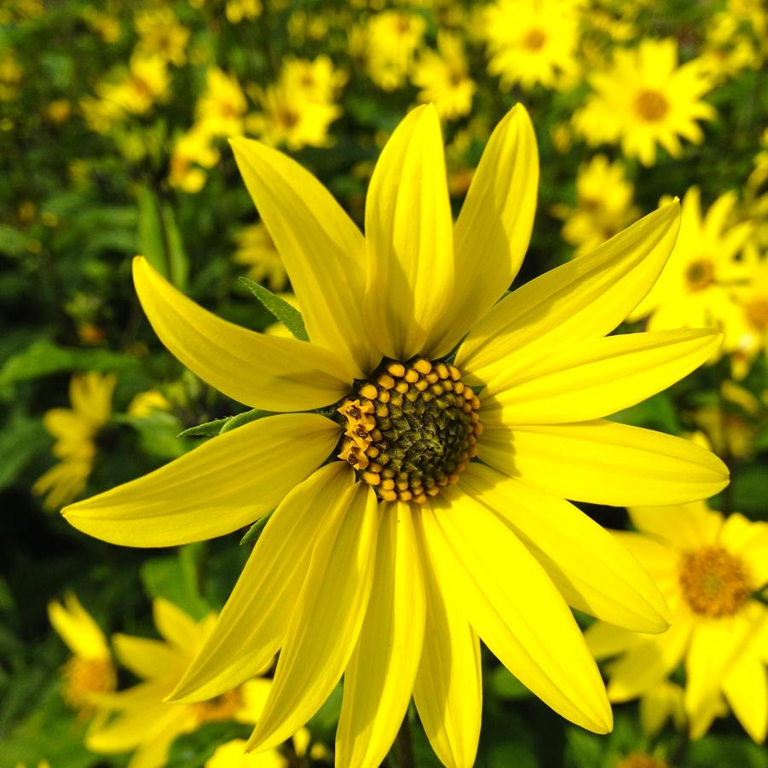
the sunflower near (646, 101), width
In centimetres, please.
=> It's about 7.8 cm across.
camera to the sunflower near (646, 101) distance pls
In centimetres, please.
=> Roughly 58.0 cm.
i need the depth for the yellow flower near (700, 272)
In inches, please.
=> Roughly 16.9 in from the viewpoint.
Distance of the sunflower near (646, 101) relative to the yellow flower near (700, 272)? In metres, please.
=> I get 0.185 m.
